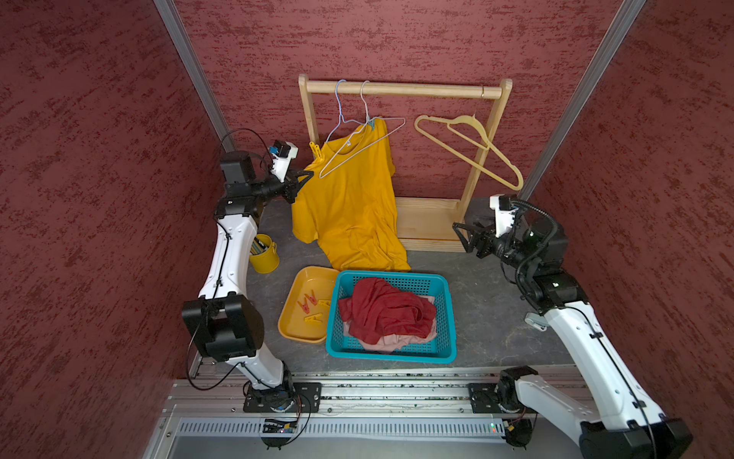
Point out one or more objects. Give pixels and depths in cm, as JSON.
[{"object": "dark red t-shirt", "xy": [375, 311], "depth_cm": 76.5}, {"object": "pink clothespin on red shirt", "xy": [313, 299], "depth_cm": 92.4}, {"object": "pink printed t-shirt", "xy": [392, 343], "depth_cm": 80.3}, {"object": "yellow clothespin on pink shirt", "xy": [312, 317], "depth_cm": 88.5}, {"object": "teal plastic basket", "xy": [438, 349], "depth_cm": 82.5}, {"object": "yellow plastic tray", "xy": [304, 318], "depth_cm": 88.1}]
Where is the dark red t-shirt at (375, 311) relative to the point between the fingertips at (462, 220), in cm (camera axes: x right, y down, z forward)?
-21.8, 25.1, 6.8
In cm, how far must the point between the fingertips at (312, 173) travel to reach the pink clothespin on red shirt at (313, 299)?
42.2
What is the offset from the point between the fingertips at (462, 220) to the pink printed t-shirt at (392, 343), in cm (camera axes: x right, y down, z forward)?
-17.0, 35.3, 10.6
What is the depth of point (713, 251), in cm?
55.4
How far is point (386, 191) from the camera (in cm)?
103.5
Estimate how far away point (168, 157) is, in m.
0.744
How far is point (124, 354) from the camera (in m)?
0.621
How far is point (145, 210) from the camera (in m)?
0.670
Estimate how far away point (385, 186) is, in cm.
102.1
